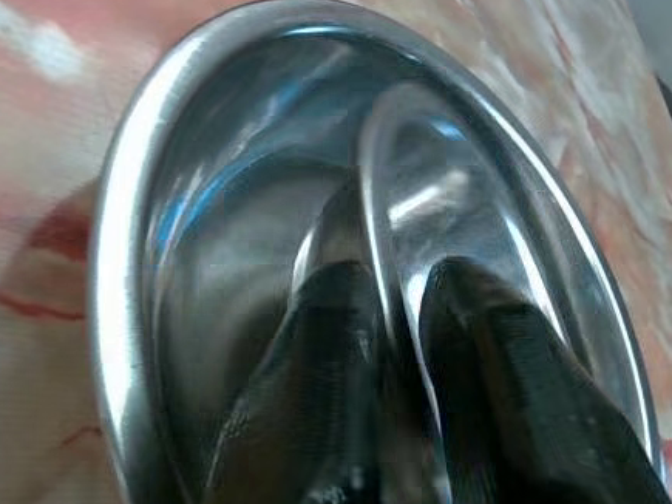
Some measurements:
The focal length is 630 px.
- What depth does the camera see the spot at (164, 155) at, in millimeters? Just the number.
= 111
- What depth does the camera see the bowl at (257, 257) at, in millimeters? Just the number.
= 149
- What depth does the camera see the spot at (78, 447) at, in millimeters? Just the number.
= 116
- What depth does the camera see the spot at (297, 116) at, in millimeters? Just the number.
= 156
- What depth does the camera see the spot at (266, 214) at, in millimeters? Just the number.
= 154
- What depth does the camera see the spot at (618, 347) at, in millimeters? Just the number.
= 189
